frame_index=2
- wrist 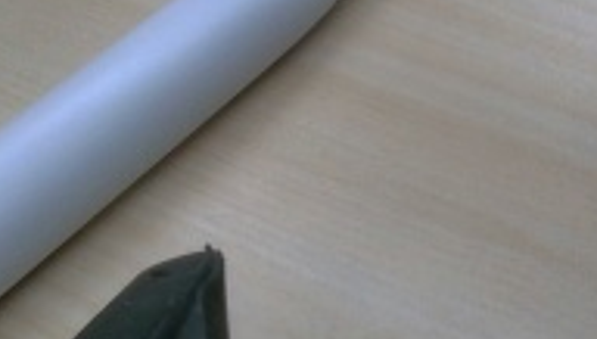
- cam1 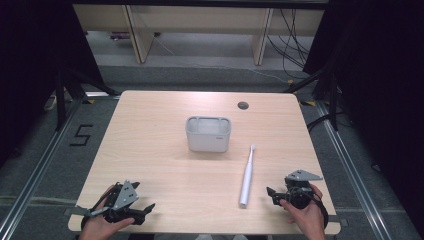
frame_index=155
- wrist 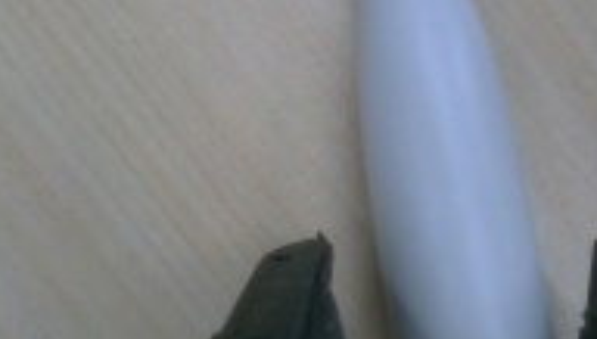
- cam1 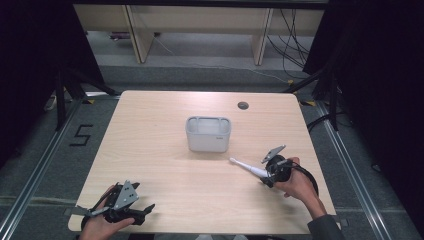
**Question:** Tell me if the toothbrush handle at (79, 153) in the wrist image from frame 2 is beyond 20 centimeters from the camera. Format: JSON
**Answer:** {"result": false}

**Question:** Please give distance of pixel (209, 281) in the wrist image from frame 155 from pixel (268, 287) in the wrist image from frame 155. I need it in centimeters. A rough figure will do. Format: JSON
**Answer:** {"result_cm": 4}

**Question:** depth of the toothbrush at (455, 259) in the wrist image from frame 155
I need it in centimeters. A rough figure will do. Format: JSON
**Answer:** {"result_cm": 9}

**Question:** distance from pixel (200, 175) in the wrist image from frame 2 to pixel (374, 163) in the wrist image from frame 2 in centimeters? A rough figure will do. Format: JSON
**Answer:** {"result_cm": 4}

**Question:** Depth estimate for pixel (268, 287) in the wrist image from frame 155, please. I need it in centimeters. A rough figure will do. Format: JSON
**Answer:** {"result_cm": 8}

